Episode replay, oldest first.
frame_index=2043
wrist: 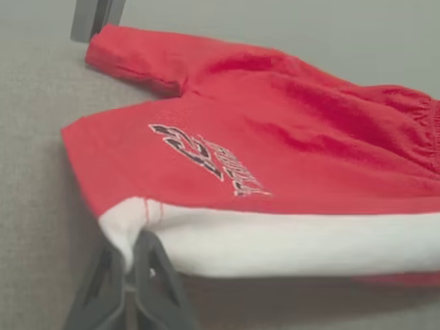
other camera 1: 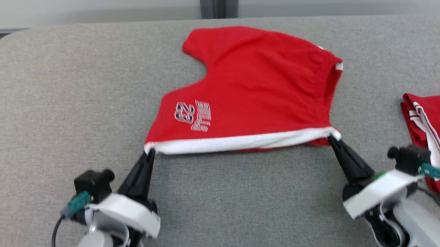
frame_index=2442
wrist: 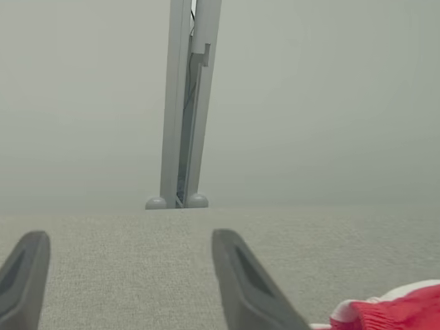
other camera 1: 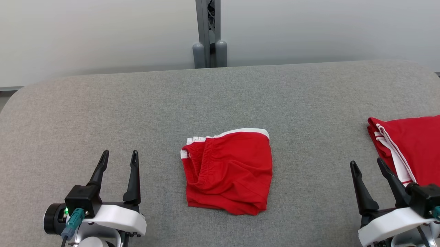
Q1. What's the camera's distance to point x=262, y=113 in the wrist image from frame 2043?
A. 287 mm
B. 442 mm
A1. A

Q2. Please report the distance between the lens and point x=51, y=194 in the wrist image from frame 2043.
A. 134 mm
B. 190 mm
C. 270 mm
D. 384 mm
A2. B

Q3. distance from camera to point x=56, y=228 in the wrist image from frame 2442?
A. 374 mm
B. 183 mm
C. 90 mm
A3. A

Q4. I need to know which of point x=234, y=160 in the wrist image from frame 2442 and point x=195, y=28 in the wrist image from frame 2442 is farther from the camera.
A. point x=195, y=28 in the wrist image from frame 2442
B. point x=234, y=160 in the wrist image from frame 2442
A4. B

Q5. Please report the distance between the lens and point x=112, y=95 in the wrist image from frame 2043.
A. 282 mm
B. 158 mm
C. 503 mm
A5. A

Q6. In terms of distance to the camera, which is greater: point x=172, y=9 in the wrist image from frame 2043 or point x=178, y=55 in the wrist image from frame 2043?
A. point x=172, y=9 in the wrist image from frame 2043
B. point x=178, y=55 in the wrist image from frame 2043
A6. A

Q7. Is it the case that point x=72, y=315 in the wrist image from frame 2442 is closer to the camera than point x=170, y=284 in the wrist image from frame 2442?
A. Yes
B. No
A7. A

